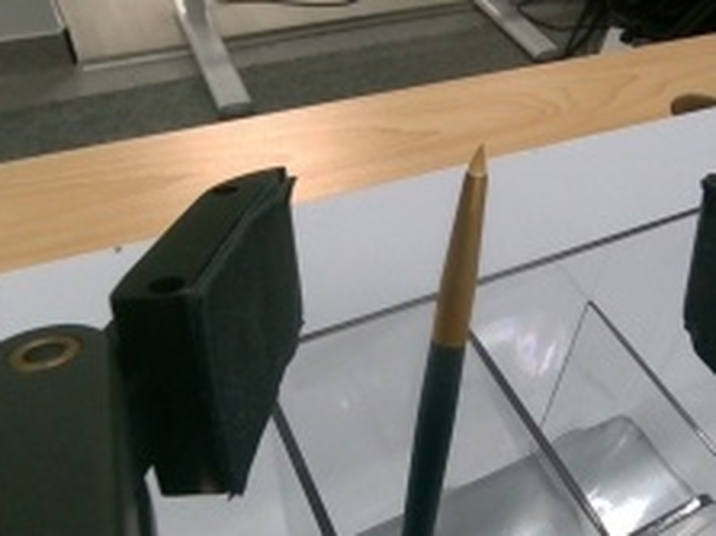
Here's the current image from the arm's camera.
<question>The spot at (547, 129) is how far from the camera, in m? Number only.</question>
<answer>0.398</answer>
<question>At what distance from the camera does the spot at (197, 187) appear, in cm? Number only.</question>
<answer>35.6</answer>
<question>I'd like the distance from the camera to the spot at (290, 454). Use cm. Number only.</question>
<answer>12.0</answer>
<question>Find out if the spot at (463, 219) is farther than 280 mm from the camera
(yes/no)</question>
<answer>no</answer>
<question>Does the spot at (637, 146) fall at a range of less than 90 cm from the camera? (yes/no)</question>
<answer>yes</answer>
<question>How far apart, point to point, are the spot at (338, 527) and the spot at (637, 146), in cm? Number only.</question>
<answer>25.6</answer>
